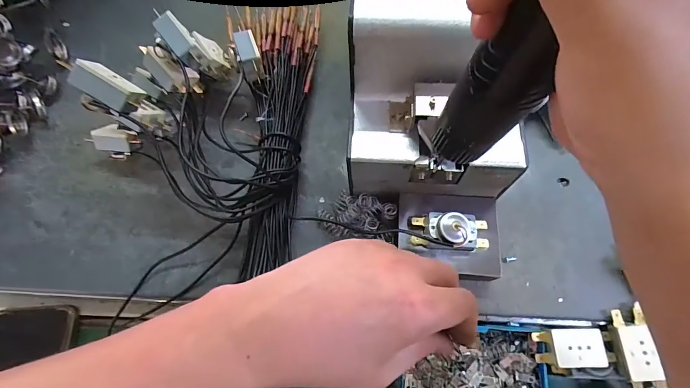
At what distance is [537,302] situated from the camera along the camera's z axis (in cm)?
29.0

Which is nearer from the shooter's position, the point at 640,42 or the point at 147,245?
the point at 640,42

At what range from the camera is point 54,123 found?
38.0cm

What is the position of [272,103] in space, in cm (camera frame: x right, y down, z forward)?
(-6.8, -8.5, 33.1)

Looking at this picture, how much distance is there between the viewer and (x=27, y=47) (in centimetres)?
38.9

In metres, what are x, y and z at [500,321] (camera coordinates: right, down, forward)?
(0.129, 0.106, 0.291)

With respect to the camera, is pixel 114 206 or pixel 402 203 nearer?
pixel 402 203

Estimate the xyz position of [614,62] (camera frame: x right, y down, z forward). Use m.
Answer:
(0.066, -0.032, 0.086)

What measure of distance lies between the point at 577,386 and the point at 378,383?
0.209 metres

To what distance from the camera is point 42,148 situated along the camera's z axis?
14.62 inches

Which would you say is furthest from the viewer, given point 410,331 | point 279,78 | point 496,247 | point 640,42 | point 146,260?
point 279,78

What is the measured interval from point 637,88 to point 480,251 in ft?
0.682

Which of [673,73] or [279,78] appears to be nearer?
[673,73]

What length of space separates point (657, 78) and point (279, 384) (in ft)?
0.580

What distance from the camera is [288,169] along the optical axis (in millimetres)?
303

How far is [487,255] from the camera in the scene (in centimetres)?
27.9

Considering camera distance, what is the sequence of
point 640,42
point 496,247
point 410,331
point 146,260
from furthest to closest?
point 146,260
point 496,247
point 410,331
point 640,42

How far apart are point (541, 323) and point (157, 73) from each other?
389mm

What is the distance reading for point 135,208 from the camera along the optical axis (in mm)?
336

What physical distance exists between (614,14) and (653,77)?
1.9 centimetres

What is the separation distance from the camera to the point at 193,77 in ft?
1.020

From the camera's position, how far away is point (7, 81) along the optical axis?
39.5 cm

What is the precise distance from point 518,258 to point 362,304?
0.622ft
